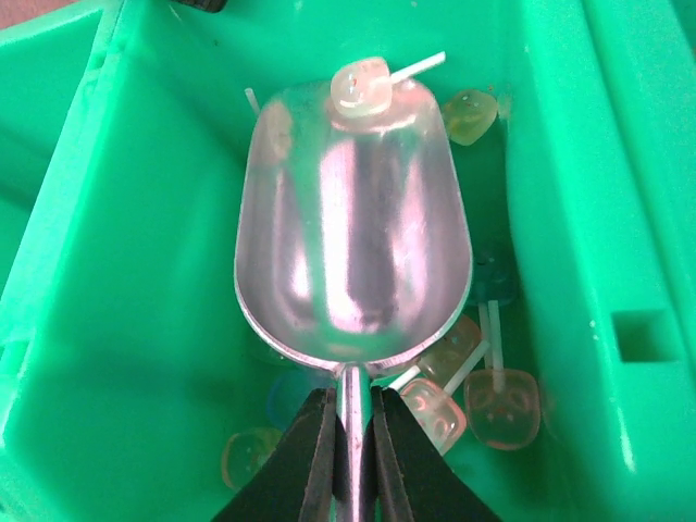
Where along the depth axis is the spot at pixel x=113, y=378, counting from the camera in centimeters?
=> 10.5 centimetres
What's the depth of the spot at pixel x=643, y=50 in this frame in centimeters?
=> 7.0 centimetres
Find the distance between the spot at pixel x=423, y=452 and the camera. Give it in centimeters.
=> 6.4 centimetres
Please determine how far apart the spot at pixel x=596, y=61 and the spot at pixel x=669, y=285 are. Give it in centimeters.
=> 4.2 centimetres
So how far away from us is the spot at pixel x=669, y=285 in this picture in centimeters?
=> 5.7 centimetres
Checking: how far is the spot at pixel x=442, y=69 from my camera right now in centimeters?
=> 14.6 centimetres
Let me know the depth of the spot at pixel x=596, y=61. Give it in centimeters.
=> 7.4 centimetres
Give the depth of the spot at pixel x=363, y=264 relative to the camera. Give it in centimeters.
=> 11.1 centimetres
